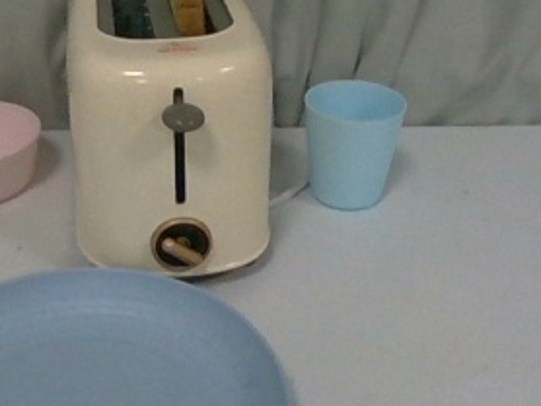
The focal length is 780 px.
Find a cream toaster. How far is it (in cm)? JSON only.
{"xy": [172, 109], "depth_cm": 45.4}
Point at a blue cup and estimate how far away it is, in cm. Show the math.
Position in the image: (345, 177)
Edges: (356, 80), (356, 208)
Span in pixels = 208 - 80 = 128 px
Actual span ≈ 10.5 cm
Depth = focal length · actual span / span in pixels = 780 · 10.5 / 128 = 64.0 cm
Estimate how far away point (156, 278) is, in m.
0.500
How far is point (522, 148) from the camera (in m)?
0.699
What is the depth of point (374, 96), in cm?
62.6
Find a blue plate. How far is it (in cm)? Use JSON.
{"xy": [119, 405], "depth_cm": 43.5}
